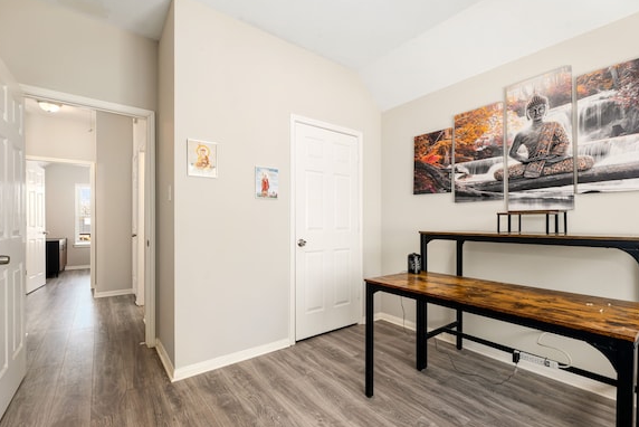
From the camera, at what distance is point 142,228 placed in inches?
162

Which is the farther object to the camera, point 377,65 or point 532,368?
point 377,65

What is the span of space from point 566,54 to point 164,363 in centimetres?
385

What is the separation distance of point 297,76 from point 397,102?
1.15 metres

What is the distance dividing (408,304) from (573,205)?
177 centimetres

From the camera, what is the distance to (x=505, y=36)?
2.44 meters

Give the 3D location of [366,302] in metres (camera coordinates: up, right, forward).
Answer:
(-0.59, 0.31, 2.01)

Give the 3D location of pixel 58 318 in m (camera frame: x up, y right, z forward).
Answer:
(-1.26, -3.13, 3.68)

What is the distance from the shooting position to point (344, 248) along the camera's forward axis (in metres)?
3.33

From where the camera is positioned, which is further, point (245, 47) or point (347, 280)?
point (347, 280)

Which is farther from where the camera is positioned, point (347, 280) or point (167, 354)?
point (347, 280)

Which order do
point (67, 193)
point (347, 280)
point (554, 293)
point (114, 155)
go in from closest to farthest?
point (554, 293), point (347, 280), point (114, 155), point (67, 193)

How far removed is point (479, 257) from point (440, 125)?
1.32 metres

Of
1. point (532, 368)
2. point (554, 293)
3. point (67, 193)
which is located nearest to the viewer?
point (554, 293)

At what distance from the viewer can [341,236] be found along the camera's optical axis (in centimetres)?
330

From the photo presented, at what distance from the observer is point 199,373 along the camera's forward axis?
7.58ft

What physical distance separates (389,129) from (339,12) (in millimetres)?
1391

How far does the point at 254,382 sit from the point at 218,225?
1.21 meters

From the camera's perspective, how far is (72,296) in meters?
4.72

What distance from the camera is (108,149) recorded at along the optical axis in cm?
482

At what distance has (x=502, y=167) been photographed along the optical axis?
255 centimetres

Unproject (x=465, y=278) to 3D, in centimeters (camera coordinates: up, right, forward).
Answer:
(-48, 107, 222)

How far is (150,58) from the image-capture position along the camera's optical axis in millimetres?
2871
